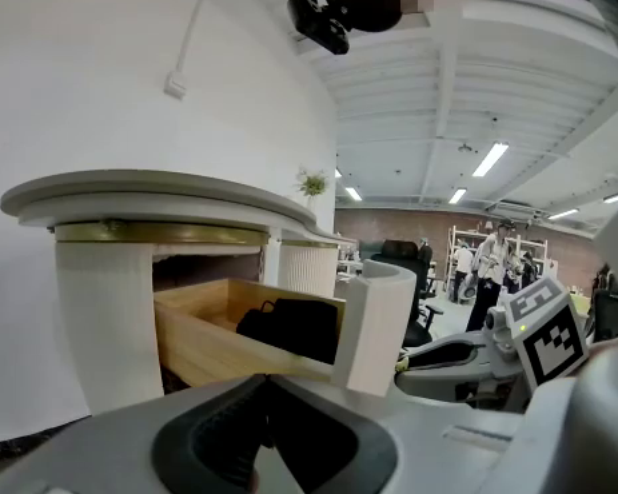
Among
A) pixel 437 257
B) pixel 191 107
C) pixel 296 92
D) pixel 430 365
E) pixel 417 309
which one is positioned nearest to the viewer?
pixel 430 365

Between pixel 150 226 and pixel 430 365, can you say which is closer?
pixel 150 226

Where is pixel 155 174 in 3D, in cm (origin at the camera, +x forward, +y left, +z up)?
(10.1, 9.2, 4.9)

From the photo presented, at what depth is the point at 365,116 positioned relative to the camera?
2.709m

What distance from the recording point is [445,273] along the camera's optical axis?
17.525ft

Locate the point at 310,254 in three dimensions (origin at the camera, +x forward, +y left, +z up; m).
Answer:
(0.884, -0.007, -0.031)

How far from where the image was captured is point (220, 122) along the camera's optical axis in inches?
32.67

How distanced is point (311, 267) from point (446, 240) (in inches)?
233.02

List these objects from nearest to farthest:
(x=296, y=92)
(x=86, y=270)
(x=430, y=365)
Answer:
(x=86, y=270), (x=430, y=365), (x=296, y=92)

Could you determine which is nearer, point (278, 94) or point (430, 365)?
point (430, 365)

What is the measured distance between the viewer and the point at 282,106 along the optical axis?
130.2 cm

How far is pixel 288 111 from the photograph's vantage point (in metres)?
1.384

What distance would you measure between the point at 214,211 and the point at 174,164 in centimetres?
71.0

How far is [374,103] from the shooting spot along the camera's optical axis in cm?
239.9

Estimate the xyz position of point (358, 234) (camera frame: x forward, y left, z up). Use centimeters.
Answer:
(575.6, -138.3, 36.5)

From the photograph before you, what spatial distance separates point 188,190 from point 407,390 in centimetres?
27.2

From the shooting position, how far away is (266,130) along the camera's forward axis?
45.35 inches

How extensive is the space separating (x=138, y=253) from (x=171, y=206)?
0.092 metres

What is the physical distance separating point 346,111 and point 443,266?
15.834 ft

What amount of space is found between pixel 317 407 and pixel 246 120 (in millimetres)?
1230

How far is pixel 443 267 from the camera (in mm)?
5358

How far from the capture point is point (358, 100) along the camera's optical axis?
238.3cm
